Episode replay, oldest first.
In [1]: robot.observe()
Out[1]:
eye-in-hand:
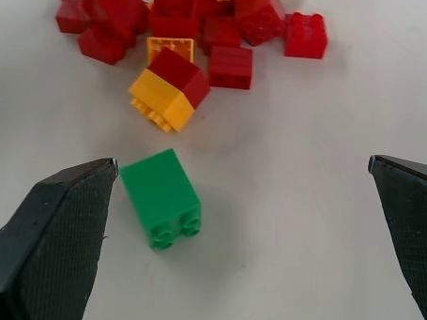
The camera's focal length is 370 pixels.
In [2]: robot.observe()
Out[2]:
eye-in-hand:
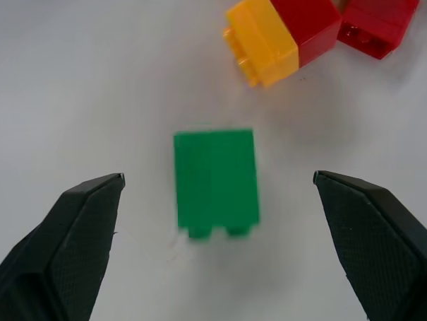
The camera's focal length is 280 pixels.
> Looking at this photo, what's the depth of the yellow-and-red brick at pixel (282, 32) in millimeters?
About 114 mm
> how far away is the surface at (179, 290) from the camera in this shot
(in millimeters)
About 134 mm
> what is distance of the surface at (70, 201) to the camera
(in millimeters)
About 71 mm
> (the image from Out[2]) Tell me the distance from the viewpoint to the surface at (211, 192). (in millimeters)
About 107 mm
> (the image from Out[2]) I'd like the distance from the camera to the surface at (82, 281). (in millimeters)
About 69 mm
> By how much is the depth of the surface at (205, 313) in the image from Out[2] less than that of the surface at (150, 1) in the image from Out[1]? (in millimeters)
171 mm
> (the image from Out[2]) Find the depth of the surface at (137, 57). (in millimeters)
About 148 mm
